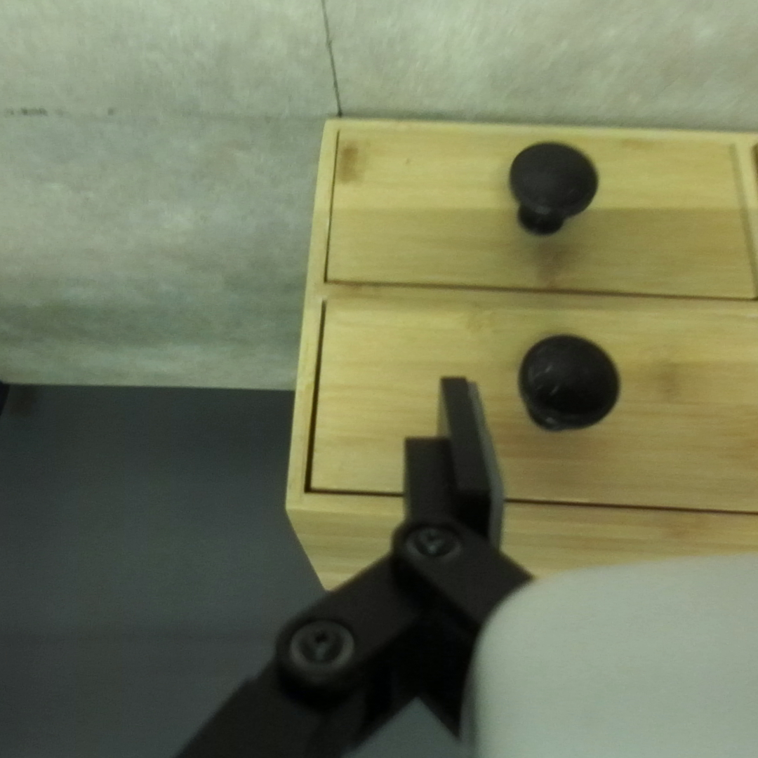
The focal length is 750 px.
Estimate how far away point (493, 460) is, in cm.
11.9
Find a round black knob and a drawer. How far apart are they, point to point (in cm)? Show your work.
Round black knob: pixel (554, 180), depth ≈ 25.7 cm
Drawer: pixel (424, 227), depth ≈ 27.6 cm
Difference in the image plane ≈ 4.5 cm
Depth difference = 27.6 - 25.7 = 1.9 cm
Distance = sqrt(difference in the image plane^2 + depth difference^2) = sqrt(4.5^2 + 1.9^2) = 4.9 cm
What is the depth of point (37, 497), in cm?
62.2
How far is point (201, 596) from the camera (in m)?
0.591
